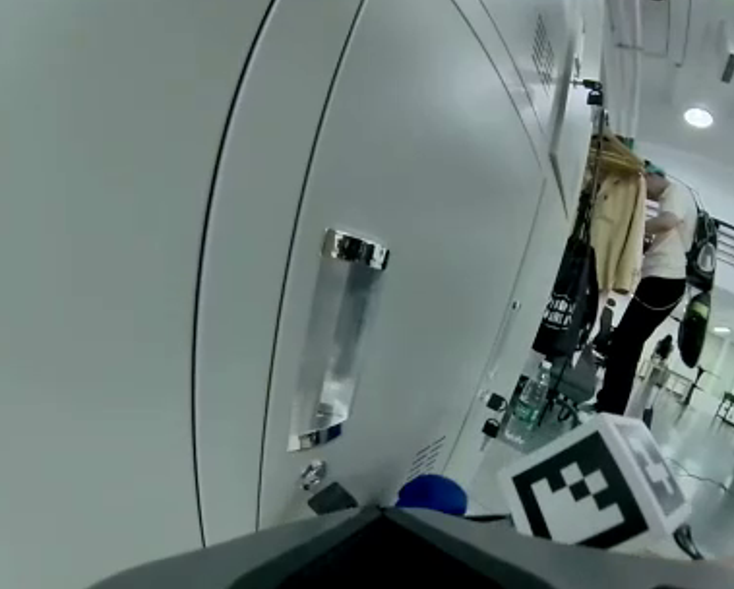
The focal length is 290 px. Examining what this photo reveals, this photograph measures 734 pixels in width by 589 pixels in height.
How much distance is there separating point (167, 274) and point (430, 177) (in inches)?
5.19

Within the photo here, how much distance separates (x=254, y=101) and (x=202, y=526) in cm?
16.5

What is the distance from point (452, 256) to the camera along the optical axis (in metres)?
0.195

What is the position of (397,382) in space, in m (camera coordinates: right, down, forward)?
(0.021, 0.058, 0.186)

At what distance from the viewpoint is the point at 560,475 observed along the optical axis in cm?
10.2

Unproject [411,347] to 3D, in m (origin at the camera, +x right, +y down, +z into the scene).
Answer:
(0.029, 0.034, 0.186)

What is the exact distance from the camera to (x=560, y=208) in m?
0.411

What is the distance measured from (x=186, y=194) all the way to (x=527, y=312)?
1.483 feet

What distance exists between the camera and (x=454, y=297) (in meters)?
0.212

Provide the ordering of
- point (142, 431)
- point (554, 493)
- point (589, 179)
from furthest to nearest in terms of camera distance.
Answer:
point (589, 179) > point (554, 493) > point (142, 431)

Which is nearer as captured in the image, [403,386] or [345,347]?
[345,347]

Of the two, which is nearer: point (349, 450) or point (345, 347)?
point (345, 347)

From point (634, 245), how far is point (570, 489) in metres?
1.600

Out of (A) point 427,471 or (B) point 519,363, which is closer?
(A) point 427,471

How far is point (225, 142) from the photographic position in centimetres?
8.0

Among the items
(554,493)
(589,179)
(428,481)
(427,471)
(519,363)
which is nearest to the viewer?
(554,493)

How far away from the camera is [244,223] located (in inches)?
3.60

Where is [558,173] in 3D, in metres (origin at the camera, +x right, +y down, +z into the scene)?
(0.249, -0.171, 0.346)

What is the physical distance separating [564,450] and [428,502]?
116 millimetres

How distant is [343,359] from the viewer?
0.141 m

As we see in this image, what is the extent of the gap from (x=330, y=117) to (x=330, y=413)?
5.24 inches

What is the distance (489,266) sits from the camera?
0.812 ft

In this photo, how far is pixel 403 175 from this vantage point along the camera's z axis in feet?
0.458
